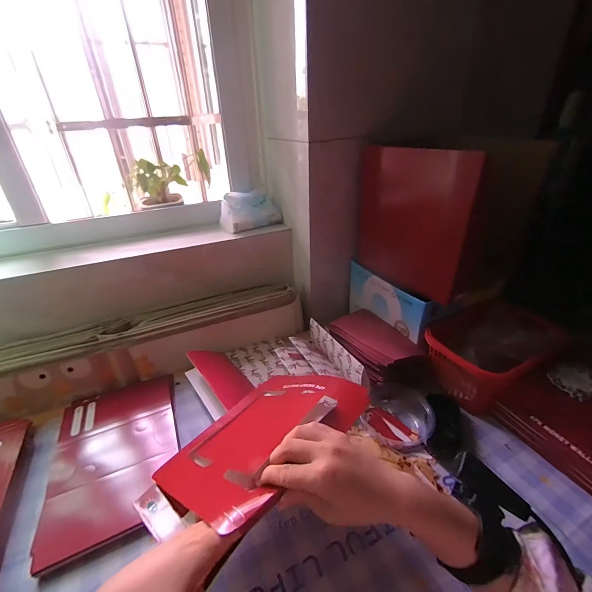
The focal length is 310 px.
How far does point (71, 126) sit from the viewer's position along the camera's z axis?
2.757 ft

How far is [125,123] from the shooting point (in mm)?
919

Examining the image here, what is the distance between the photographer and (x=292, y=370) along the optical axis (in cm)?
58.9

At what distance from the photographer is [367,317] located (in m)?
0.69

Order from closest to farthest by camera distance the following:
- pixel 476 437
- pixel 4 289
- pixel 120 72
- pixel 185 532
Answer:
pixel 185 532 < pixel 476 437 < pixel 4 289 < pixel 120 72

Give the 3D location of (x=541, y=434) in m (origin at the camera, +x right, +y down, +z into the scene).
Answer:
(0.350, 0.198, 0.444)

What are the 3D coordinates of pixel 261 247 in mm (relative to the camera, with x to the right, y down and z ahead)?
(-112, -157, 1015)

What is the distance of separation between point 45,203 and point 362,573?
109.7 centimetres

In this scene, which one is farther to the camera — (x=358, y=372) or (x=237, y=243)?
(x=237, y=243)

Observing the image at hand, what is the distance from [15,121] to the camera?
77.2 centimetres

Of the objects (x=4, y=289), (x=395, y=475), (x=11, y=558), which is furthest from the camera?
(x=4, y=289)

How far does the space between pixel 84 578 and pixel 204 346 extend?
37.4cm

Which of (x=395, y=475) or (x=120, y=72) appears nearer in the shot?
(x=395, y=475)

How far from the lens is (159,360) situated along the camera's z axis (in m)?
0.63

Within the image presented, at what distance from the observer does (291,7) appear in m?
0.51

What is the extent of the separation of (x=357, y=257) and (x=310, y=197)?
19.1 centimetres

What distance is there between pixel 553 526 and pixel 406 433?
19.1 centimetres

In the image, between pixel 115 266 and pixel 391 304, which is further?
pixel 115 266

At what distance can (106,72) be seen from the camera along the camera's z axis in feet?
2.77

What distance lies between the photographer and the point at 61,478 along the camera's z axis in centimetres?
45.5

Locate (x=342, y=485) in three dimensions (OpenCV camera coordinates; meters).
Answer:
(0.040, 0.162, 0.266)

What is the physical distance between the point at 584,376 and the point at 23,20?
1.34m

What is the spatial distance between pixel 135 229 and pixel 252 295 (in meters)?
0.45
